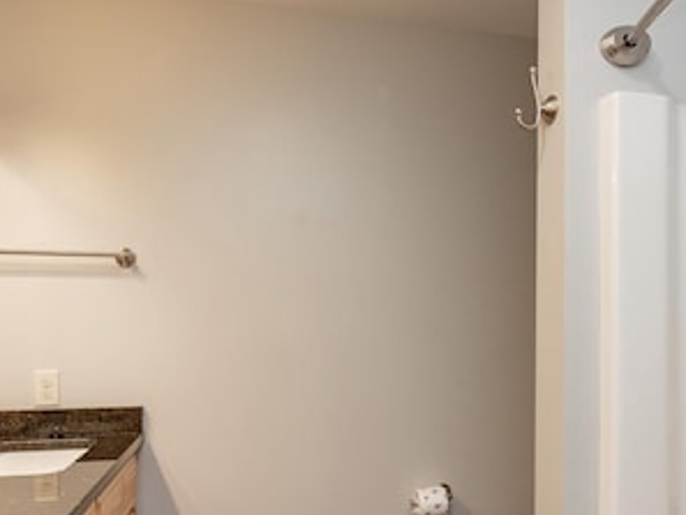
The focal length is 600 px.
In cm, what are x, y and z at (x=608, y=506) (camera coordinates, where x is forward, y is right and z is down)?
(127, 62, 58)

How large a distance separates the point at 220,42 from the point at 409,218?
90 cm

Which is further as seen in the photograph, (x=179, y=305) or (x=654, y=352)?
(x=179, y=305)

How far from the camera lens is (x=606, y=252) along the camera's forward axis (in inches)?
53.8

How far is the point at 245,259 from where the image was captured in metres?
2.19

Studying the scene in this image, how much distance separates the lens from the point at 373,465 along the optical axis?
2.14 meters

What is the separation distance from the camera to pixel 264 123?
2.26m

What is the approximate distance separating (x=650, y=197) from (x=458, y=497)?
1359mm

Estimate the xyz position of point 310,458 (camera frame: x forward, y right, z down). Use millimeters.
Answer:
(2121, -112, 742)

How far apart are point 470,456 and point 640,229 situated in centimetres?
120

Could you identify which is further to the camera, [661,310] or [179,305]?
[179,305]

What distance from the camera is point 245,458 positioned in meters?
2.09

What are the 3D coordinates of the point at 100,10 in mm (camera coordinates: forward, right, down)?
(2240, -797, -804)

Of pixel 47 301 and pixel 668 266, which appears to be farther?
pixel 47 301

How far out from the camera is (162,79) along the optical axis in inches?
87.9

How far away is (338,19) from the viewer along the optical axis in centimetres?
235

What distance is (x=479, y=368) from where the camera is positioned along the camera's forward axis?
7.37 ft

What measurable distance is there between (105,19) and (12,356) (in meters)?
1.17

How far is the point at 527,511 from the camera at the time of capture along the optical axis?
2.18 metres

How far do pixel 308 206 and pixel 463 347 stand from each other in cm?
79

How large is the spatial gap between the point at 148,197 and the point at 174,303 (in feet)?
1.22
